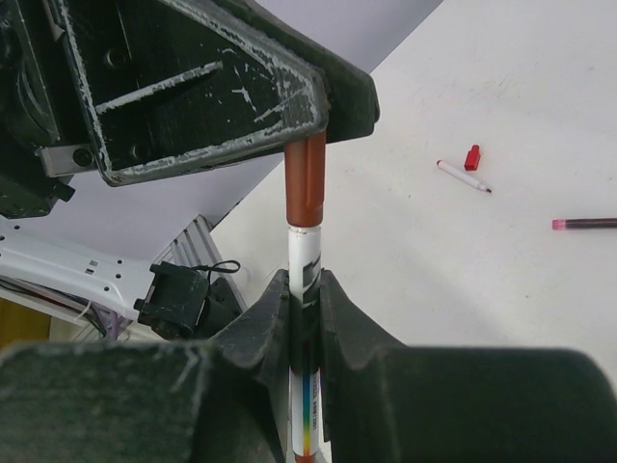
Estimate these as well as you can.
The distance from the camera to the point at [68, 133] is thirteen centimetres.
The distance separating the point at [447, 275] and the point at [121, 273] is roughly thirty-seven centimetres.
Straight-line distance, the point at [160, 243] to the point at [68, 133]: sixty-nine centimetres.
